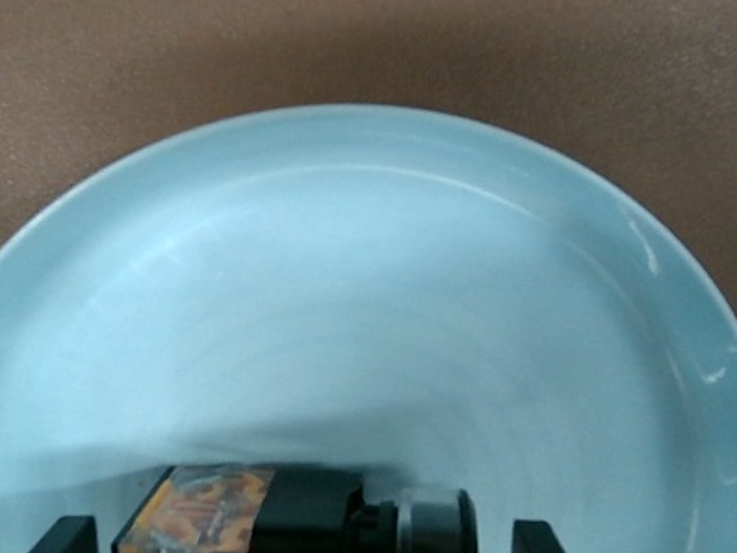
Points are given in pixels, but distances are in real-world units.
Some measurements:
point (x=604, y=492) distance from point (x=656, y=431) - 0.018 meters
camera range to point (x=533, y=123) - 0.154 meters
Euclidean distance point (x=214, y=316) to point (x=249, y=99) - 0.046 meters
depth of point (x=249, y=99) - 0.149 meters
